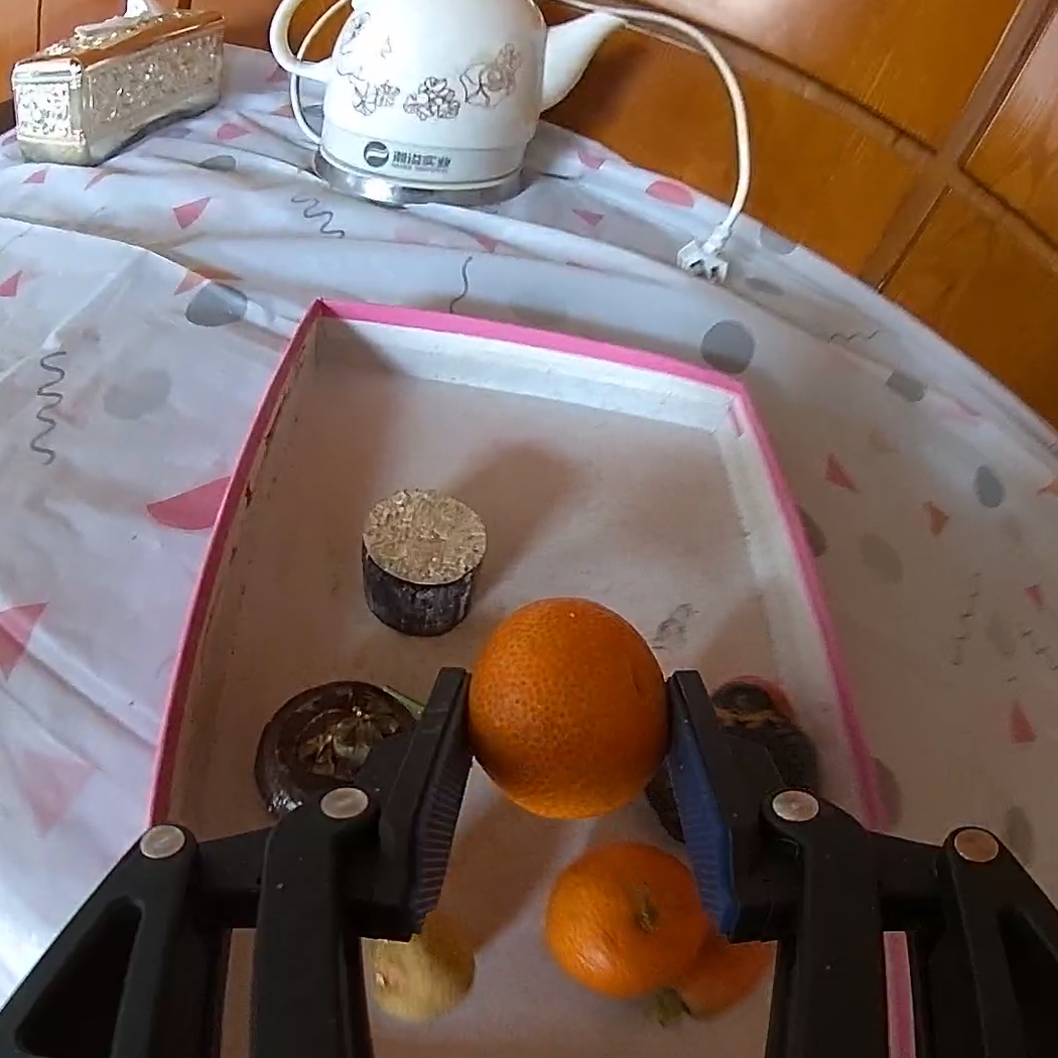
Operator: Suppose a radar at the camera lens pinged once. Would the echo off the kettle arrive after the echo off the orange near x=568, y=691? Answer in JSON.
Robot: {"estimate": "yes"}
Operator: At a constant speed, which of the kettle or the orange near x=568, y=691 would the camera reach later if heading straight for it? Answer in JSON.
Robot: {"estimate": "the kettle"}
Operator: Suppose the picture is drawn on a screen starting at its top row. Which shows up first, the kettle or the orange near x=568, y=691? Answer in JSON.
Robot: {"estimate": "the kettle"}
